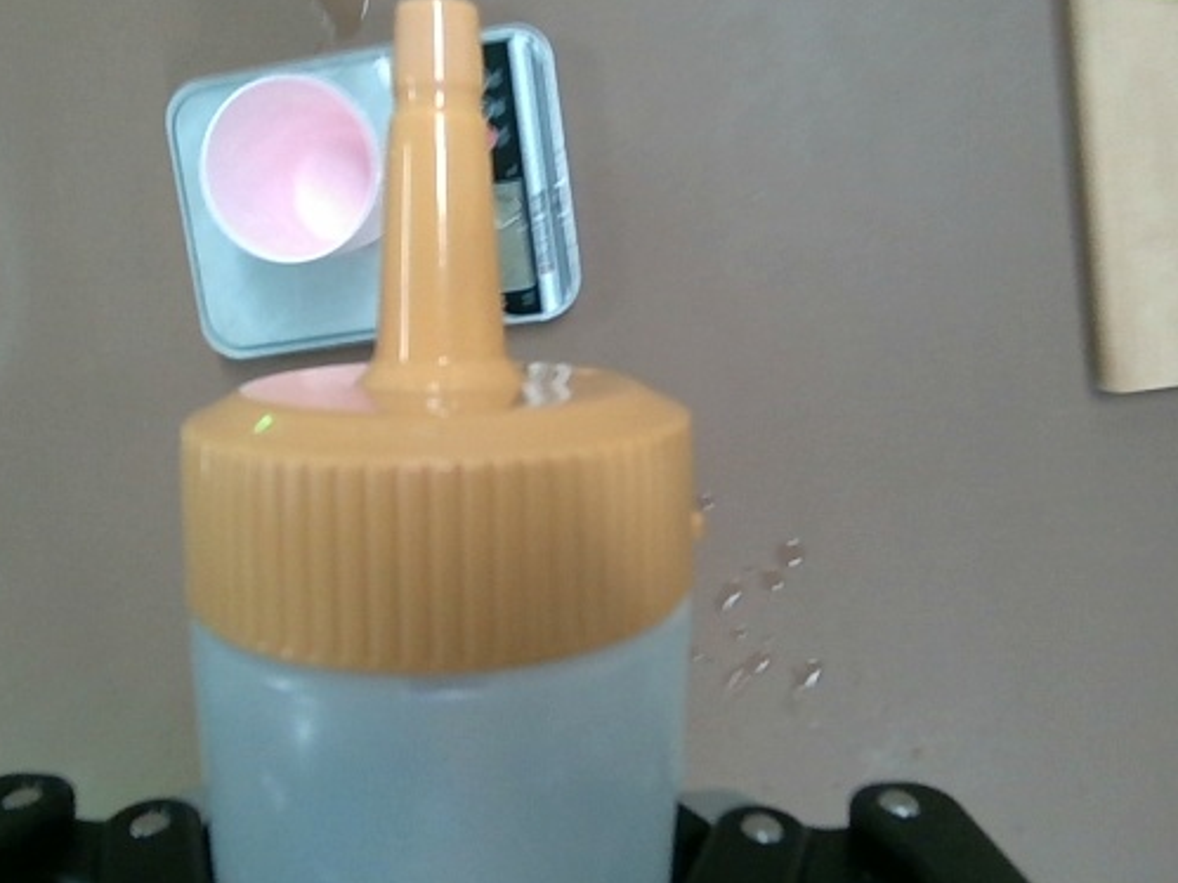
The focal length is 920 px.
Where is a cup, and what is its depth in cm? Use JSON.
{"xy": [291, 168], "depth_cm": 44.6}
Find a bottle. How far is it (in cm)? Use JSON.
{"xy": [437, 534], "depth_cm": 6.9}
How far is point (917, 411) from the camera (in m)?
0.481
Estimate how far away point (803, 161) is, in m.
0.471
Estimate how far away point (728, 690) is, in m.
0.512
